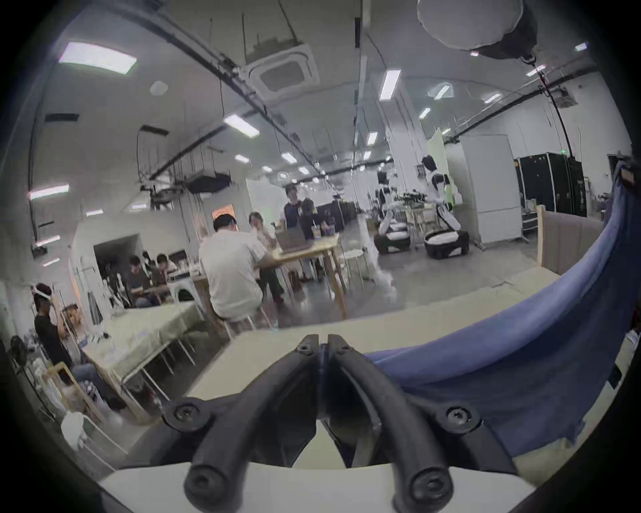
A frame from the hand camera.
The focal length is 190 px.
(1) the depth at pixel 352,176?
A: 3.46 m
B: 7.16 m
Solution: B
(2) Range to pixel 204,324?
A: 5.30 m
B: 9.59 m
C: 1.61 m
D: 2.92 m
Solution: C
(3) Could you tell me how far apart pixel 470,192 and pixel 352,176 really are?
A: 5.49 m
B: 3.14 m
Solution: A
